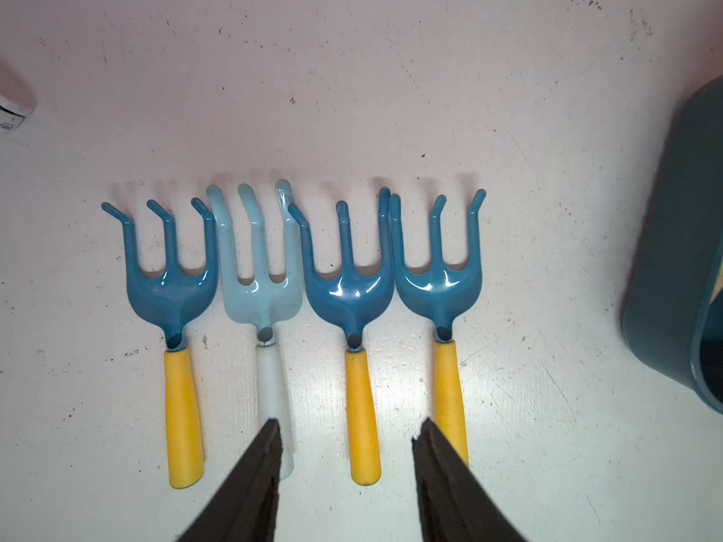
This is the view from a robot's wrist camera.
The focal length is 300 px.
Input: How far does the surface at 209,341 lie from the point of view of this shot?
a: 5.1 inches
b: 2.7 inches
c: 9.6 inches
d: 18.1 inches
Output: c: 9.6 inches
Input: Estimate the camera's range to the surface at 113,431.
a: 9.6 inches
b: 14.3 inches
Output: a: 9.6 inches
Input: Judging from the image, how far is the surface at 430,409 from the surface at 113,431?
a: 10.5 inches
b: 37.2 inches
c: 19.8 inches
Output: a: 10.5 inches
Input: Let me know the depth of the surface at 275,150.
a: 5.7 inches
b: 9.2 inches
Output: b: 9.2 inches
Input: quick q: the surface at 613,21 under 20 inches from the cam?
a: Yes
b: No
Output: a: Yes
